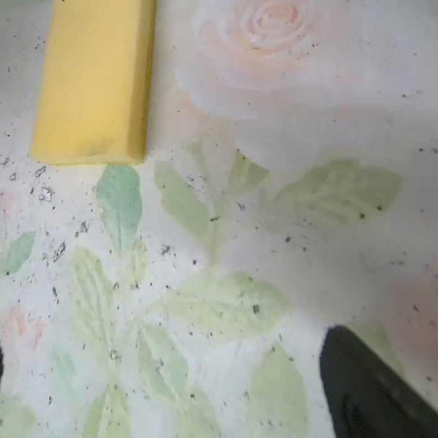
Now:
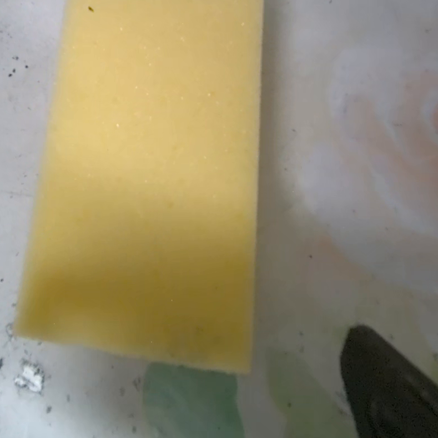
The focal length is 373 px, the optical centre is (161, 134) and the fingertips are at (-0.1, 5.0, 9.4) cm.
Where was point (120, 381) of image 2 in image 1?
[85, 189]
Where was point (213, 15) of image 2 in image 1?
out of view
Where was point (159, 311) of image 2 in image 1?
[87, 134]
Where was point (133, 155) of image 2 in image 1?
[79, 67]
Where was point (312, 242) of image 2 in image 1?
[180, 103]
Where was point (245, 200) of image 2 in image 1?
[128, 77]
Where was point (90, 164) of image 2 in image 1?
[62, 76]
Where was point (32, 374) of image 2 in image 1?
[46, 193]
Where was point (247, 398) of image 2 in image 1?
[144, 187]
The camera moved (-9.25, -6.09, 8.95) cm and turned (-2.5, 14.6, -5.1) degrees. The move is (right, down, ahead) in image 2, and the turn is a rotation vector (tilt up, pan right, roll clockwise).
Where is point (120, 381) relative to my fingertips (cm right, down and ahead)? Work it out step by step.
In image 1: (85, 189)
Lens distortion: small
Corrected for the turn = (85, 189) rotated by (2.5, -14.6, 5.1) degrees = (-25, 165)
Shift in y = 165 - 381 = -216 px
Pixels from centre = 165 - 134 = 31 px
Depth = (focal length · move down - pixels from centre · move ahead) / shift = (373 · (-6.09) - 31 · 8.95) / (-216) = (-2271.57 - 277.45) / (-216) = -2549.02 / (-216) = 11.8 cm
Right of the camera ≈ -1.3 cm
Down from the camera ≈ 7.3 cm
Offset = (right, down, depth) - fingertips = (-1.3, 7.3, 11.8) - (-0.1, 5.0, 9.4) = (-1.2, 2.3, 2.4) cm
Between the fingers? no
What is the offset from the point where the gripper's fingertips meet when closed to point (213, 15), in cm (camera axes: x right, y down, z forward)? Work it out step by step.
In image 1: out of view, so can't triangulate
Depth ≈ 12.7 cm
Right of the camera ≈ 1.8 cm
Down from the camera ≈ -3.8 cm
Offset = (right, down, depth) - fingertips = (1.8, -3.8, 12.7) - (-0.1, 5.0, 9.4) = (1.9, -8.8, 3.3) cm
Between the fingers? no
